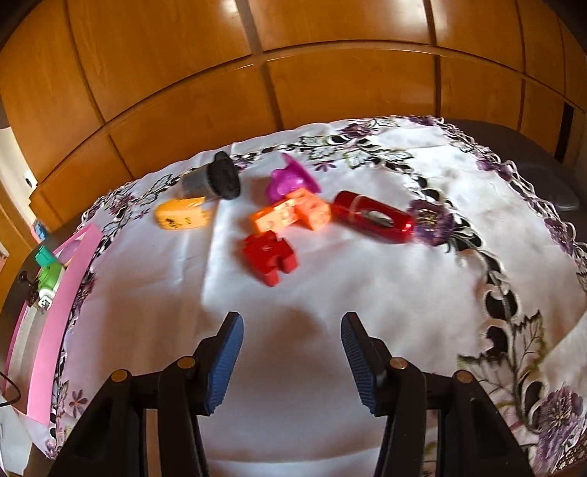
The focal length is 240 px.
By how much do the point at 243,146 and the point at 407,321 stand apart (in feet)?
1.223

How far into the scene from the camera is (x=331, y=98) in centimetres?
42.5

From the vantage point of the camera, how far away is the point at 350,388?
0.346ft

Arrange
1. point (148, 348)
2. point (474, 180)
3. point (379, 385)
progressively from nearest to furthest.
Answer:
point (379, 385) < point (148, 348) < point (474, 180)

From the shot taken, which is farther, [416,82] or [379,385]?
[416,82]

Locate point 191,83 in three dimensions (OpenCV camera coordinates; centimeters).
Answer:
(-20.3, -31.7, 36.9)

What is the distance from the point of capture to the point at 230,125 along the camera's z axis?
1.469ft

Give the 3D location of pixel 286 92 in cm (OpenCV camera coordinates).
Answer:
(-1.4, -29.5, 41.1)

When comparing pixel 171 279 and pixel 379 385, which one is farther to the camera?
pixel 171 279

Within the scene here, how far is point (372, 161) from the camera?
27.4cm

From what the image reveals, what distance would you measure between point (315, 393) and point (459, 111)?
662mm

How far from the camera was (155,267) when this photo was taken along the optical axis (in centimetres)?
20.5

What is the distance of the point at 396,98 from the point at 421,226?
15.88 inches

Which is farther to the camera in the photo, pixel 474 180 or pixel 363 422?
pixel 474 180

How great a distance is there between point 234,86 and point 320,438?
523 mm

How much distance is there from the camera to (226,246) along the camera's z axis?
20.9 centimetres

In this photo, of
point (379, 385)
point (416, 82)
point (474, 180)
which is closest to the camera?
point (379, 385)

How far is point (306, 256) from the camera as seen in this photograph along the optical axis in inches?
7.27

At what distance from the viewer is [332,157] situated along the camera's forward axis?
299mm

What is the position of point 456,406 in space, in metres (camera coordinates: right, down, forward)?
(0.051, 0.050, 0.046)

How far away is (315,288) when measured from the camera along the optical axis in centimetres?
16.1

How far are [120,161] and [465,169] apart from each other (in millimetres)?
689

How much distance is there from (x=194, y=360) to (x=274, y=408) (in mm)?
64
